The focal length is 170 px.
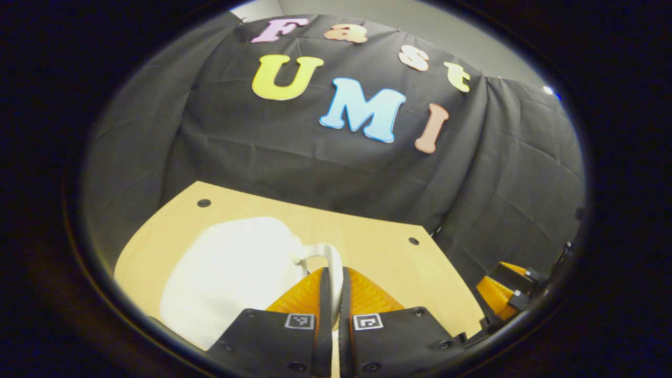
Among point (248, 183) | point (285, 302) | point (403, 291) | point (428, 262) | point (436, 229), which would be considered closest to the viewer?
point (285, 302)

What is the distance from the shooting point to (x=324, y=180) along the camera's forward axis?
96.2 cm

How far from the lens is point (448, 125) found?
80.5 centimetres

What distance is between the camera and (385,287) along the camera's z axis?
43.3cm

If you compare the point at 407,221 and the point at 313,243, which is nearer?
the point at 313,243

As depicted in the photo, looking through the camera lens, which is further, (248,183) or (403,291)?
(248,183)

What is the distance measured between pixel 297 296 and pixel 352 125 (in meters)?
0.898

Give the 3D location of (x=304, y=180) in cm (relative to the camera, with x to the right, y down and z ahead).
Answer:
(-17.9, -8.7, 95.3)

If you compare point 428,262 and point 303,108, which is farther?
point 303,108

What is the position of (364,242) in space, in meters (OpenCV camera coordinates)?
(0.114, 0.221, 0.639)

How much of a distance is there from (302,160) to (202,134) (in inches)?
28.90

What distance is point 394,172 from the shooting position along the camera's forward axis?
95.2 centimetres

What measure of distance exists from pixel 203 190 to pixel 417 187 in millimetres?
1213

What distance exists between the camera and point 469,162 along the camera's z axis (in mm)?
885

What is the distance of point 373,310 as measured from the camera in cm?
7.2

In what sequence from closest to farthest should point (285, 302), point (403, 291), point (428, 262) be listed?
1. point (285, 302)
2. point (403, 291)
3. point (428, 262)

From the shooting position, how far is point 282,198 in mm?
986

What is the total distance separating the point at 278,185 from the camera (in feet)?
3.126

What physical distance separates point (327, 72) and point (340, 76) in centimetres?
7.7

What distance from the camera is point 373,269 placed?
50.6cm

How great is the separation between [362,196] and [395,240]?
397 mm

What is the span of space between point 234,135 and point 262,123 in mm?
202

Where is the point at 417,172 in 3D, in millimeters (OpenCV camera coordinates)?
(509, -149, 954)
